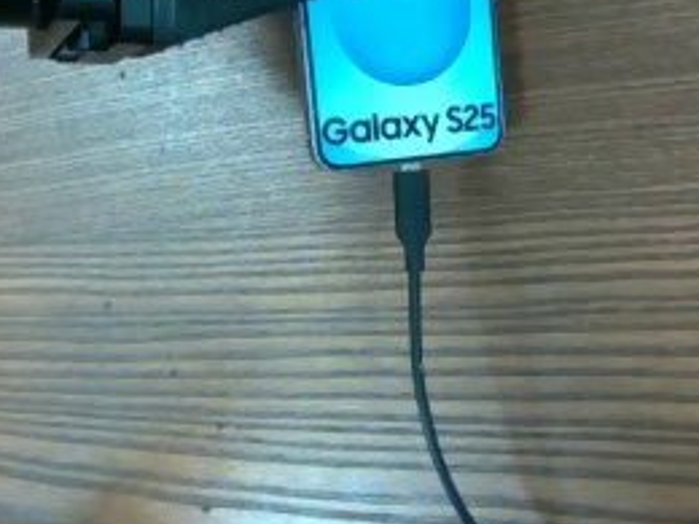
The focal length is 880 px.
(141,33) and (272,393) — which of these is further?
(272,393)

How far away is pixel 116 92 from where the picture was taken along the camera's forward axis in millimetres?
367

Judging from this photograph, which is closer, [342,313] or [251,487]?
[342,313]

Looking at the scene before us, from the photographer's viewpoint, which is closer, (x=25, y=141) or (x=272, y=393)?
(x=272, y=393)

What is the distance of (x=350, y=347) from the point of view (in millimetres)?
347

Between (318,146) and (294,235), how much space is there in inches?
2.36

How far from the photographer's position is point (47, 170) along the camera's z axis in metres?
0.39

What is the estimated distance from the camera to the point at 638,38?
290mm

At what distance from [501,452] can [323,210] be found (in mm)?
114

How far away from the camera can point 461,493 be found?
0.34 meters

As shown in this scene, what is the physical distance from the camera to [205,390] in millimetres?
376

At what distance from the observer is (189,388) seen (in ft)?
1.24

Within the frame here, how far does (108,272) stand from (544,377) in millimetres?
192

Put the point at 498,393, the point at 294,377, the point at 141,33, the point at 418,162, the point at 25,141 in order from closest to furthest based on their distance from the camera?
the point at 141,33
the point at 418,162
the point at 498,393
the point at 294,377
the point at 25,141

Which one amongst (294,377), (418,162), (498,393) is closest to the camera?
(418,162)

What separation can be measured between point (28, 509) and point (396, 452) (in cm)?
19.7

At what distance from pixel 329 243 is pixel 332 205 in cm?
1.5

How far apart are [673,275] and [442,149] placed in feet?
0.29

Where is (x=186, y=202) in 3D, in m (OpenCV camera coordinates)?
(-0.068, -0.025, 0.364)

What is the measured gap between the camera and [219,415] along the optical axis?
1.230ft

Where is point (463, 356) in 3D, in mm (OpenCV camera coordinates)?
(43, 35, 331)

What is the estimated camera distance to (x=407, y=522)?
0.35m

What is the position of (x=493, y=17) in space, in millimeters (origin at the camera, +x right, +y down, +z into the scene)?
(48, -82, 291)
